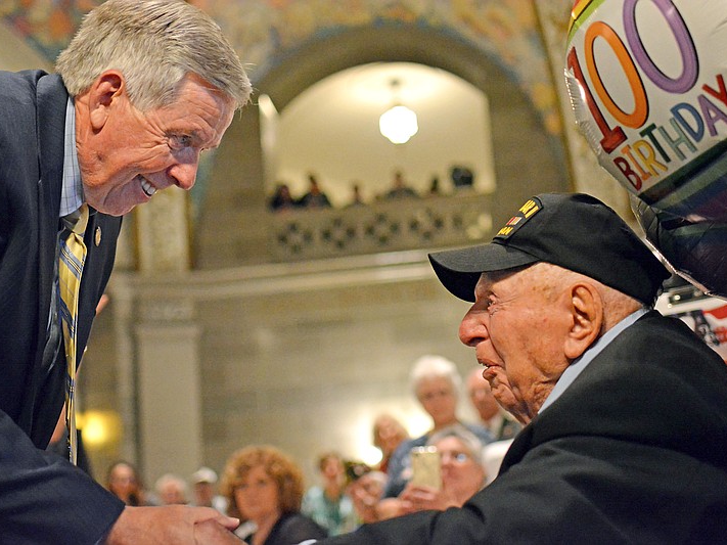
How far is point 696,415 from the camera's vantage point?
6.18 ft

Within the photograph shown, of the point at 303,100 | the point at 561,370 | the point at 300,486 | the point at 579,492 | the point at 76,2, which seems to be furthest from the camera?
the point at 303,100

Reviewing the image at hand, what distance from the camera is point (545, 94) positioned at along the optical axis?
1459 cm

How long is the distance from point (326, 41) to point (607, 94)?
13694 millimetres

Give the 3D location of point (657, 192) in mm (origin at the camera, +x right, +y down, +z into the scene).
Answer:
(551, -149, 2100)

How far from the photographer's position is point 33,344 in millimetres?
2239

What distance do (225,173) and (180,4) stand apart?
12.8 metres

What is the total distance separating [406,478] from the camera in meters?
5.06

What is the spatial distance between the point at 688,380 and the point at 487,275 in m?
0.49

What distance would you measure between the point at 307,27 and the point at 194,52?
13012 millimetres

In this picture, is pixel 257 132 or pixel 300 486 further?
pixel 257 132

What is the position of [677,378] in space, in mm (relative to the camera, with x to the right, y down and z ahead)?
(538, 182, 1923)

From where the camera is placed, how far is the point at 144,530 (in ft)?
6.88

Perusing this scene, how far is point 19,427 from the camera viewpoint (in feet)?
6.93

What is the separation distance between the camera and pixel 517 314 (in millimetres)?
2192

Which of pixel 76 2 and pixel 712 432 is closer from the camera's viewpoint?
pixel 712 432

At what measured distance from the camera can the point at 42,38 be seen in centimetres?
1395

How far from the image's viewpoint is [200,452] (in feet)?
46.3

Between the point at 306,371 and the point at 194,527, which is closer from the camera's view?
the point at 194,527

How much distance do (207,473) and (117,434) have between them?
3.77 metres

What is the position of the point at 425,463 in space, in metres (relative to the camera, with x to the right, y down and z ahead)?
(0.23, 0.71, 4.15)

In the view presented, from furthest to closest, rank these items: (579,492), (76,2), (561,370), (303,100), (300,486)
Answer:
(303,100) > (76,2) > (300,486) > (561,370) > (579,492)

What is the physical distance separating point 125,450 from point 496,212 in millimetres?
5729
